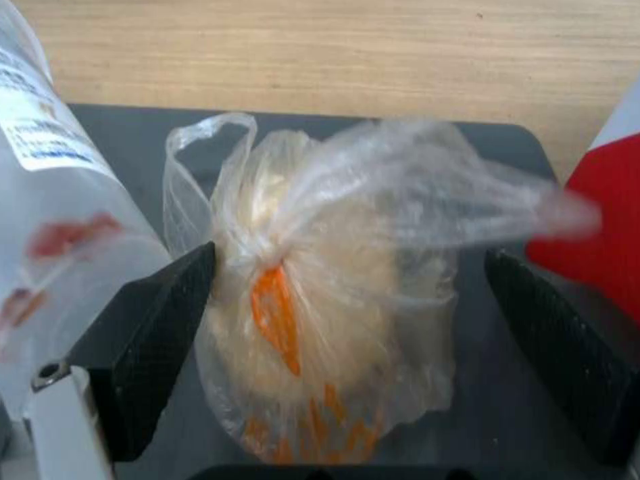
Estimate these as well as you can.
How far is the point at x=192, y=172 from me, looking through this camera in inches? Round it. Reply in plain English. It's about 7 in away.
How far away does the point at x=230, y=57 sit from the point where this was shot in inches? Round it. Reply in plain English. 10 in or so.
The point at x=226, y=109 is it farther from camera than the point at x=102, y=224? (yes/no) yes
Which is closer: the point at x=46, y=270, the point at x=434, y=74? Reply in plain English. Looks like the point at x=46, y=270.
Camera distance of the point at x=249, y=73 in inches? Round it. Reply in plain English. The depth is 10 in.
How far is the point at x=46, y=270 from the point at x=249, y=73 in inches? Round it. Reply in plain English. It's about 7 in.
